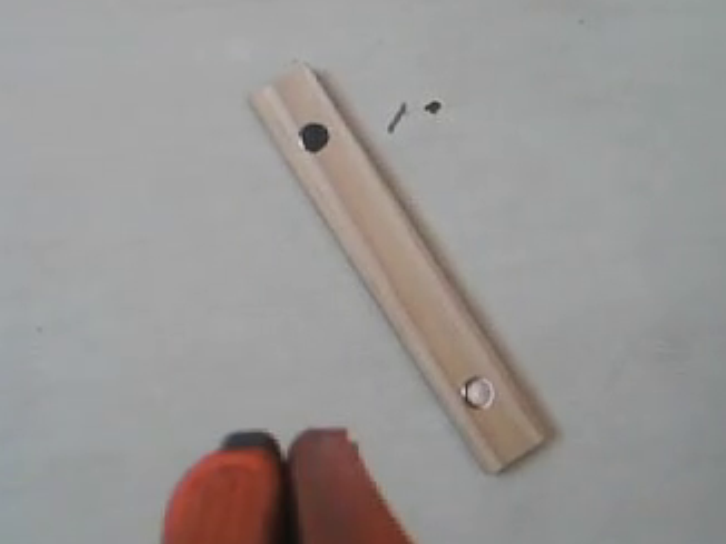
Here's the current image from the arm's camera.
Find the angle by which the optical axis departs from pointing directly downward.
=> Approx. 10°
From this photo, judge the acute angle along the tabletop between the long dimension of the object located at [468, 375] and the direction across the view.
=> Approx. 57°
